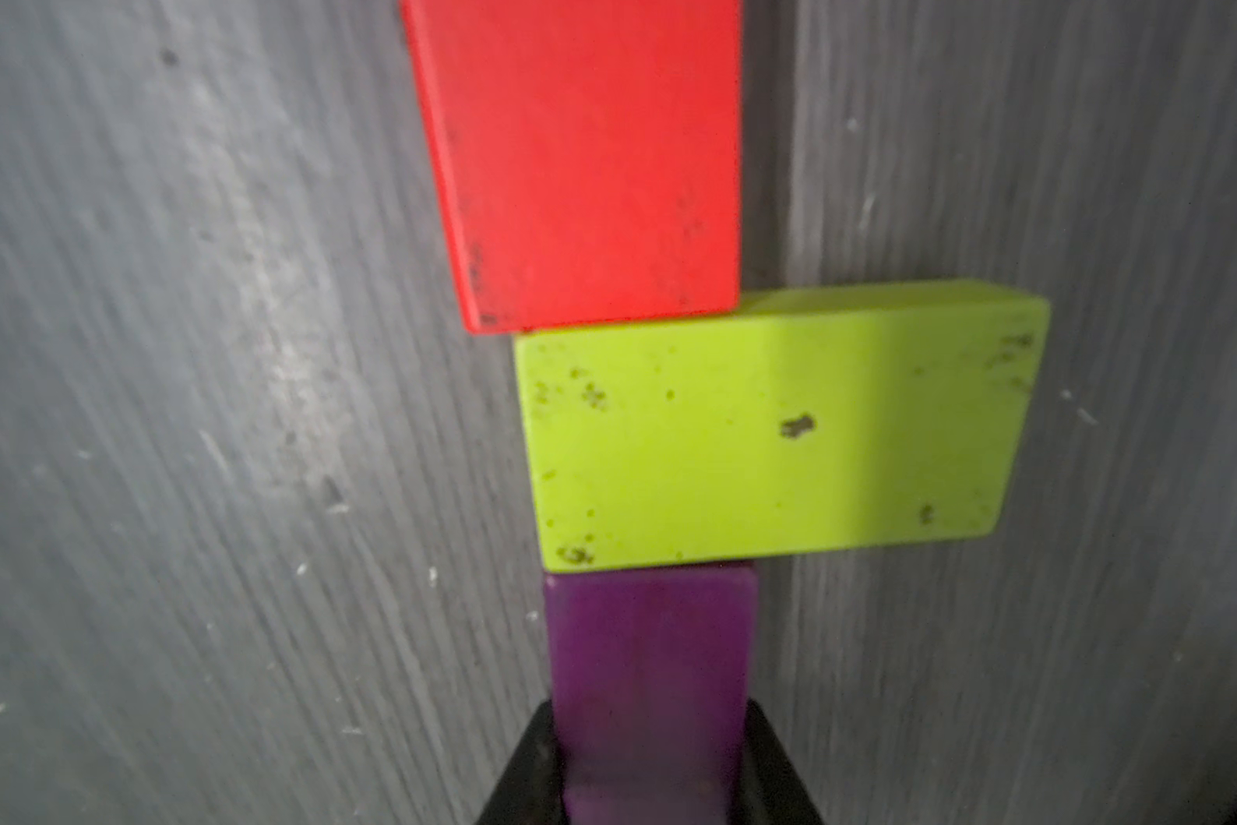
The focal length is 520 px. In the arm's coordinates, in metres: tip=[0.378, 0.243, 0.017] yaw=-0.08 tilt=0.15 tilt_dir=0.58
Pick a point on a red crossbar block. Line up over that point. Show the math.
Red crossbar block: pixel (576, 58)
Spot straight below the gripper: (657, 725)
Error right in the picture ≈ -0.010 m
Error up in the picture ≈ 0.094 m
Picture right, in the arm's axes = (cos(yaw), sin(yaw)) = (cos(-0.08), sin(-0.08)) = (0.997, -0.080)
Picture up, in the arm's axes = (-sin(yaw), cos(yaw)) = (0.080, 0.997)
Move = error right · picture right + error up · picture up = -0.010 · (0.997, -0.080) + 0.094 · (0.080, 0.997) = (-0.002, 0.095) m
Target = tip + move = (0.378, 0.243) + (-0.002, 0.095) = (0.376, 0.338) m
Length of the move = √((-0.002)² + 0.095²) = 0.095 m
Lined up before the move (within 0.02 m)? 0.095 ≥ 0.02, so no
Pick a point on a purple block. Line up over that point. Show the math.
Purple block: pixel (648, 632)
Spot straight below the gripper: (657, 725)
Error right in the picture ≈ -0.002 m
Error up in the picture ≈ 0.031 m
Picture right, in the arm's axes = (cos(yaw), sin(yaw)) = (cos(-0.08), sin(-0.08)) = (0.997, -0.080)
Picture up, in the arm's axes = (-sin(yaw), cos(yaw)) = (0.080, 0.997)
Move = error right · picture right + error up · picture up = -0.002 · (0.997, -0.080) + 0.031 · (0.080, 0.997) = (0.000, 0.031) m
Target = tip + move = (0.378, 0.243) + (0.000, 0.031) = (0.378, 0.274) m
Length of the move = √(0.000² + 0.031²) = 0.031 m
Lined up before the move (within 0.02 m)? 0.031 ≥ 0.02, so no
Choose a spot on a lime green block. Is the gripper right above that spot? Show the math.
Lime green block: pixel (815, 421)
Spot straight below the gripper: (657, 725)
Error right in the picture ≈ 0.016 m
Error up in the picture ≈ 0.060 m
Picture right, in the arm's axes = (cos(yaw), sin(yaw)) = (cos(-0.08), sin(-0.08)) = (0.997, -0.080)
Picture up, in the arm's axes = (-sin(yaw), cos(yaw)) = (0.080, 0.997)
Move = error right · picture right + error up · picture up = 0.016 · (0.997, -0.080) + 0.060 · (0.080, 0.997) = (0.021, 0.059) m
Target = tip + move = (0.378, 0.243) + (0.021, 0.059) = (0.399, 0.302) m
Length of the move = √(0.021² + 0.059²) = 0.063 m
Lined up (within 0.02 m)? 0.063 ≥ 0.02, so no
